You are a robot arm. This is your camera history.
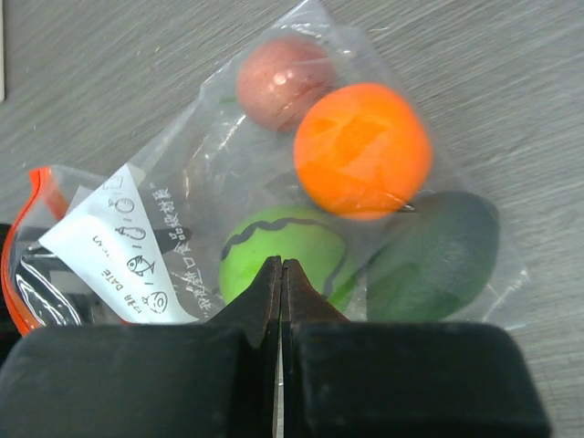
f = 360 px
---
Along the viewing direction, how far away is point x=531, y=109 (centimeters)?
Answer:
roughly 21.0 cm
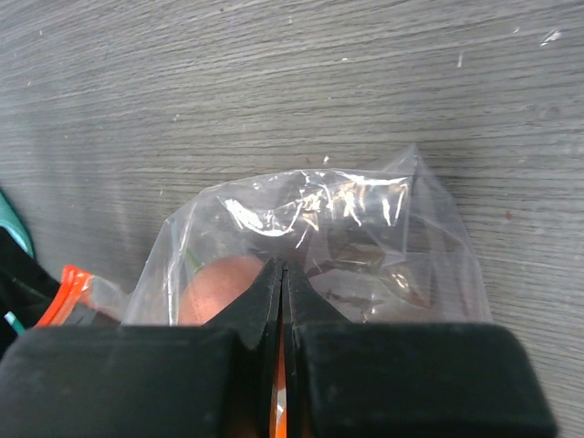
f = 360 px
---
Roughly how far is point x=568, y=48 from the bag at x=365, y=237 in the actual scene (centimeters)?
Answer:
roughly 9.4 cm
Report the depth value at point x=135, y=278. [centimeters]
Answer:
roughly 25.8 cm
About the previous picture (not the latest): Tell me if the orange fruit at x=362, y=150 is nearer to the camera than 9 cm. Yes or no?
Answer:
no
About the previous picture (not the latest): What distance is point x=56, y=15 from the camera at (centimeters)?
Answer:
roughly 35.7 cm
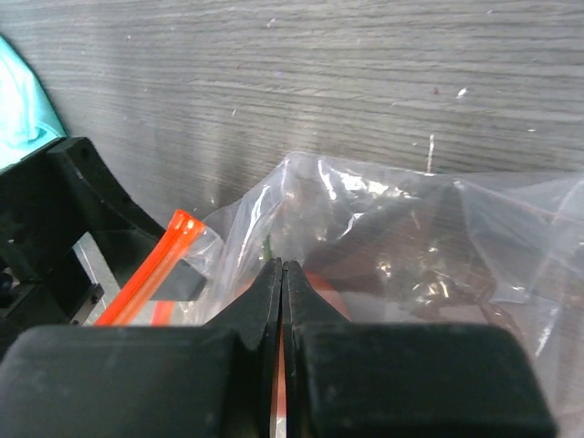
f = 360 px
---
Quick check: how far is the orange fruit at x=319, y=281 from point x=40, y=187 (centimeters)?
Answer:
roughly 14.3 cm
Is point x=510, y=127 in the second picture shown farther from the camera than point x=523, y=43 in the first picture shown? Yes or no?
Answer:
no
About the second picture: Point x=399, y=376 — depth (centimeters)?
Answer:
roughly 3.1 cm
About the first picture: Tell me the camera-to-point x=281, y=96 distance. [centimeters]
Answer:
roughly 21.9 cm
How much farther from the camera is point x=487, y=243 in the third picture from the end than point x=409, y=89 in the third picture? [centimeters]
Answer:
4.4 cm
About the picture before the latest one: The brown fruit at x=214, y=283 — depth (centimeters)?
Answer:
roughly 15.9 cm
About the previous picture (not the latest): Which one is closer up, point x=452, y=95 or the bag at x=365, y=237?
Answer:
point x=452, y=95
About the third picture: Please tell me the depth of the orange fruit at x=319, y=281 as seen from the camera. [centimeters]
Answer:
roughly 18.4 cm
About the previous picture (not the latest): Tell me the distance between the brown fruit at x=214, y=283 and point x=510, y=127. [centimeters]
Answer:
roughly 13.0 cm
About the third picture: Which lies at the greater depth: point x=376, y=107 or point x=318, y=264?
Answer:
point x=318, y=264
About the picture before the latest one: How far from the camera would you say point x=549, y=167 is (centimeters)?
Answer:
roughly 11.9 cm
